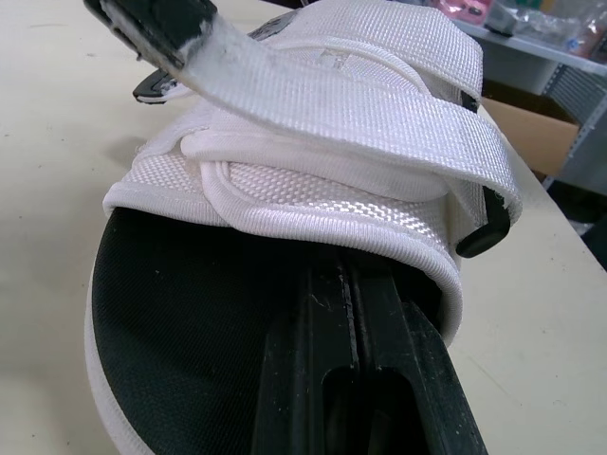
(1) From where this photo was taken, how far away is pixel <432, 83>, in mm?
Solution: 107 mm
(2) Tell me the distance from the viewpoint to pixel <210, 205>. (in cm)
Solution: 8.7 cm
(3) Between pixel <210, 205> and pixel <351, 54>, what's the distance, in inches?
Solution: 2.1 in
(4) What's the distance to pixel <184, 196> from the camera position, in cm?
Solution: 9.1 cm
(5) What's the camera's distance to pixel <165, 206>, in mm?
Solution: 94 mm
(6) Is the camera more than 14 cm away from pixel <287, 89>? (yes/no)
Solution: no
